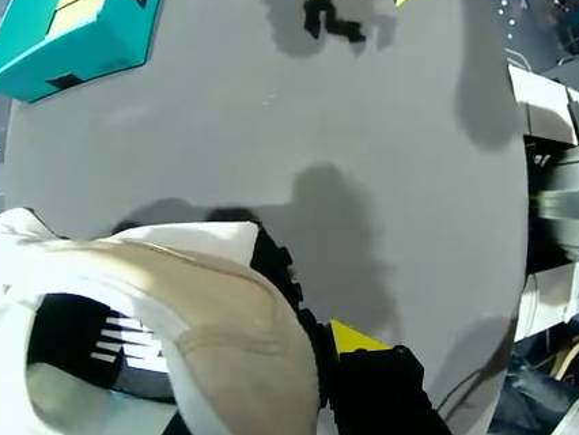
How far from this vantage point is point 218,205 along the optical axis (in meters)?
0.364

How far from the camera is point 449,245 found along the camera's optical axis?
368 mm

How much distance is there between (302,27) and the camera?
0.352m

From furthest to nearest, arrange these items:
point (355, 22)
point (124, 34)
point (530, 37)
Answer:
point (530, 37) > point (355, 22) > point (124, 34)

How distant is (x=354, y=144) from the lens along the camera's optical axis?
361 mm

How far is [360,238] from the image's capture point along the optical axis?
36.7 cm

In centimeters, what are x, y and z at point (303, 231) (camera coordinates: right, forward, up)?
(1.8, 36.6, -1.8)

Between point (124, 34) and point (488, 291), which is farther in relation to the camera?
point (488, 291)

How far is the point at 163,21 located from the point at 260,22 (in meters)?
0.161

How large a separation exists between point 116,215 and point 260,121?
0.245 m

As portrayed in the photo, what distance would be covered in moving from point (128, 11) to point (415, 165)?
0.454 metres

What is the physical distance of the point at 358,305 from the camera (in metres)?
0.371

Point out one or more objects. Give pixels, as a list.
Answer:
- white low-top sneaker [205,355]

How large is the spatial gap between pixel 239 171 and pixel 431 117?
0.913ft

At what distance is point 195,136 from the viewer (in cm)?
36.0

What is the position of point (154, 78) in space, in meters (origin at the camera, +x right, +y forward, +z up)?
(-0.203, 0.354, 0.202)

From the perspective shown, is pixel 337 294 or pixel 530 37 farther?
pixel 530 37

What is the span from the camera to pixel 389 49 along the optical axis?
35.4 cm
